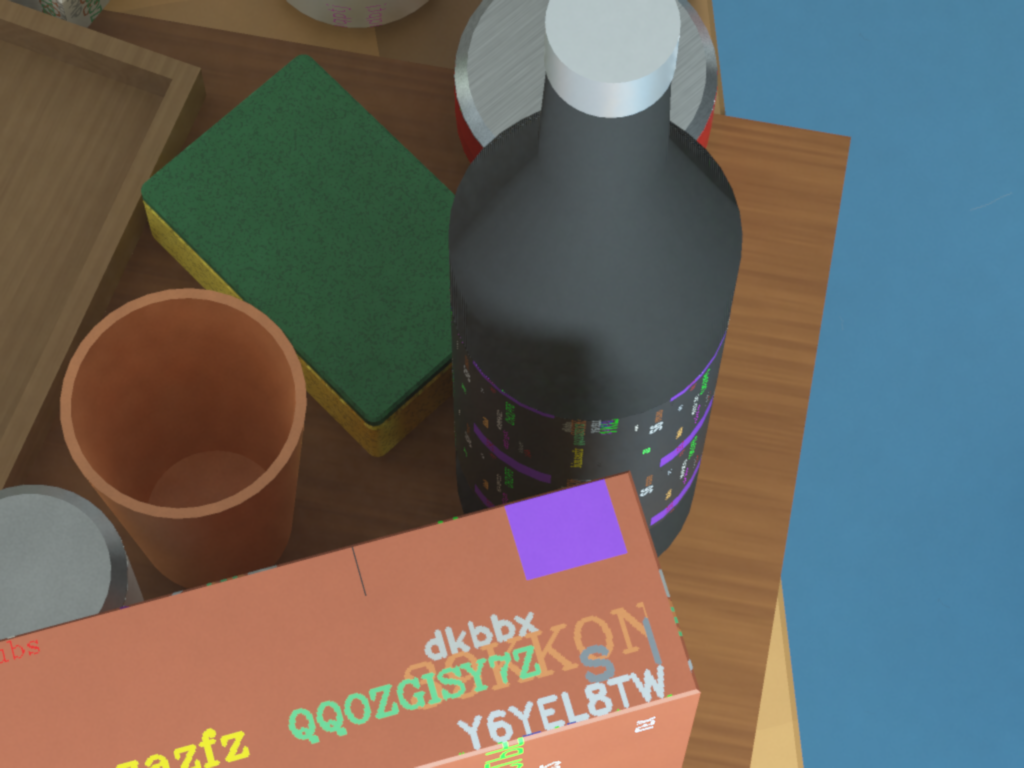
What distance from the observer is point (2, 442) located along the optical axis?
0.91 metres

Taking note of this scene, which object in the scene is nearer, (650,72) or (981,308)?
(650,72)

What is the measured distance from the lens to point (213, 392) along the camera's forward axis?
89.3 centimetres

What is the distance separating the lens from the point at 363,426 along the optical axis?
911mm

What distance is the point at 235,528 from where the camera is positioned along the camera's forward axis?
84.3 centimetres

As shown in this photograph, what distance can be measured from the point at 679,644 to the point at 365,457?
269 millimetres

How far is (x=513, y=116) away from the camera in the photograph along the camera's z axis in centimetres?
93.8

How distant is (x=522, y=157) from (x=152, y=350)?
0.609 ft

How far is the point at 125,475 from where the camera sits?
893 millimetres

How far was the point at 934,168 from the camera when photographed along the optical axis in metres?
1.84

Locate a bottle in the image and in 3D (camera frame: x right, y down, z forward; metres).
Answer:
[592, 277], at (0.020, -0.026, 0.721)

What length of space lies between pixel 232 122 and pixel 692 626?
0.710 ft

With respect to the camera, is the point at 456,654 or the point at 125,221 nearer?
the point at 456,654

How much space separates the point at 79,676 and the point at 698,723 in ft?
0.91

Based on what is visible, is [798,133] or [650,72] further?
[798,133]

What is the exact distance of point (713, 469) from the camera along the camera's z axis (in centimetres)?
93.3

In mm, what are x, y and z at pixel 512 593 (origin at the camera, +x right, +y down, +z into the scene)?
(0, 49, 685)

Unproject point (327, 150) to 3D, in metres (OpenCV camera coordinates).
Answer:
(-0.059, -0.074, 0.933)
